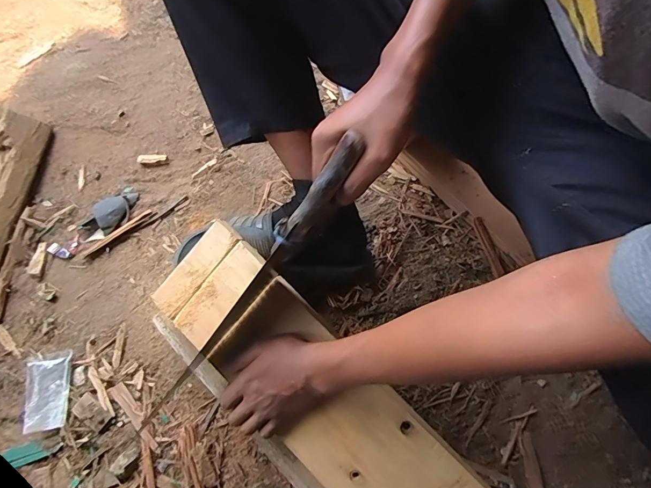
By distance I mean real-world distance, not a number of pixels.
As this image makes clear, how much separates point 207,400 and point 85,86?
1.843 ft

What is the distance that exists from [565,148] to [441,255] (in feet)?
0.982

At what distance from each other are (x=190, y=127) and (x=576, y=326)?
61.4cm

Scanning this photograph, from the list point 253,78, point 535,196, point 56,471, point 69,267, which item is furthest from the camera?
point 69,267

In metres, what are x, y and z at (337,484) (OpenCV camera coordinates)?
(0.013, 0.271, 0.423)

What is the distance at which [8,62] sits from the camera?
641 mm

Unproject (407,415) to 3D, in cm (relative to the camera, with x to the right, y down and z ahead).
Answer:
(9.0, 18.7, 40.8)

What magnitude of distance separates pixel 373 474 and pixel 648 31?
431mm

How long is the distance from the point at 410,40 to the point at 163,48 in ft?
1.835

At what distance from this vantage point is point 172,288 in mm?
444

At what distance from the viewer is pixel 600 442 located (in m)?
0.520

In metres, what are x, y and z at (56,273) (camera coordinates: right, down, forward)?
(-0.409, 0.044, 0.565)

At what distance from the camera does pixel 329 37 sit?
1.271 feet

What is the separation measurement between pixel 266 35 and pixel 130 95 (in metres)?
0.376

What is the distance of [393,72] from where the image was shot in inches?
11.21

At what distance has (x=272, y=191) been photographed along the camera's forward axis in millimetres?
603

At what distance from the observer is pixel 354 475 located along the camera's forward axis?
1.357 ft

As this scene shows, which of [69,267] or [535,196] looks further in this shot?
[69,267]

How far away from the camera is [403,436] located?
1.315 ft

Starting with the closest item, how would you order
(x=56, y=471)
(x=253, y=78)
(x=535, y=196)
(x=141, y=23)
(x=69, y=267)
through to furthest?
(x=535, y=196)
(x=253, y=78)
(x=56, y=471)
(x=69, y=267)
(x=141, y=23)

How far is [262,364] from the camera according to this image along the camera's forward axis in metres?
0.394

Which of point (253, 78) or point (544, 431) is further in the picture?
point (544, 431)

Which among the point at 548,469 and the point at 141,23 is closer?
the point at 548,469
